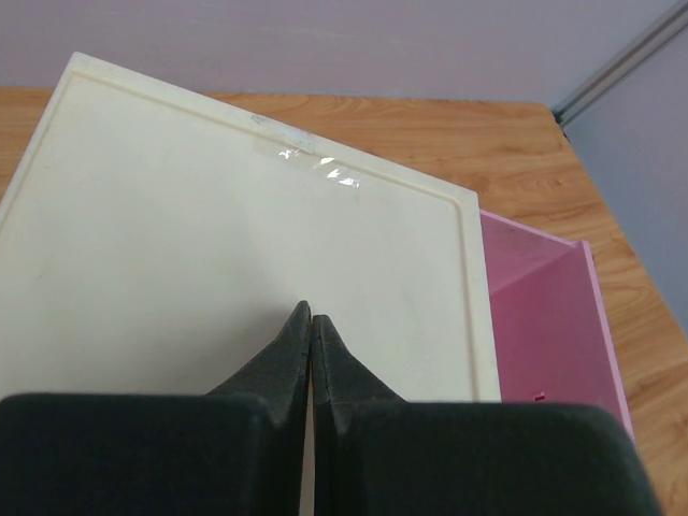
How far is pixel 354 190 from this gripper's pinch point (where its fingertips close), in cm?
5.6

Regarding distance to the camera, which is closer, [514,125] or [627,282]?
[627,282]

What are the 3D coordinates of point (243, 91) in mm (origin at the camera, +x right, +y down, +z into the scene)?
(-111, -182, 503)

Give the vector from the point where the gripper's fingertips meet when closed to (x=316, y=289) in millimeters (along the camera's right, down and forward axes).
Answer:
(0, -9, 6)

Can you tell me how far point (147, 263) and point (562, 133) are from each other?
787mm

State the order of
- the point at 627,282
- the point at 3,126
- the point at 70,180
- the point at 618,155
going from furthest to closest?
1. the point at 618,155
2. the point at 627,282
3. the point at 3,126
4. the point at 70,180

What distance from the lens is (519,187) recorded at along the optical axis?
0.65 metres

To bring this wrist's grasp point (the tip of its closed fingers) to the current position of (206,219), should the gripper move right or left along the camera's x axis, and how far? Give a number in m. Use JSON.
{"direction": "left", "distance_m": 0.035}

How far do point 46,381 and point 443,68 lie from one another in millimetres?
596

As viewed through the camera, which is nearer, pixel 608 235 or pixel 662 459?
pixel 662 459

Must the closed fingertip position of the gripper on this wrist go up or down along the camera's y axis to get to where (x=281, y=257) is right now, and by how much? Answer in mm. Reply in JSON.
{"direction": "up", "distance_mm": 20}

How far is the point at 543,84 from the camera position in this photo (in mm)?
732

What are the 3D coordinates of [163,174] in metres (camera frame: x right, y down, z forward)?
(-0.059, -0.027, 0.148)

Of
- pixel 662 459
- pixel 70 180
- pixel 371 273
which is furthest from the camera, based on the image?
pixel 662 459

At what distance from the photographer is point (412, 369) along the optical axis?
157 mm

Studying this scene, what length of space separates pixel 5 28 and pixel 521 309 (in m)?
0.42

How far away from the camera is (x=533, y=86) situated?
0.72 meters

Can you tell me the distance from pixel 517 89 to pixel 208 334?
2.333 ft

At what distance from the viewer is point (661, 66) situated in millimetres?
713

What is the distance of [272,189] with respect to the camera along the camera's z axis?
0.16 m

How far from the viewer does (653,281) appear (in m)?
0.77

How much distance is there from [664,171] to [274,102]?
607 millimetres

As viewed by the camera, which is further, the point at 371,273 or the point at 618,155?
the point at 618,155

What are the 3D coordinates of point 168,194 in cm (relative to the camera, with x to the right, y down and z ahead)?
(-5.7, -2.1, 14.6)

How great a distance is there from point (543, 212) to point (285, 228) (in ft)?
1.89

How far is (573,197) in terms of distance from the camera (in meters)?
0.70

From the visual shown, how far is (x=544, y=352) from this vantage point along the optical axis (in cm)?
23.7
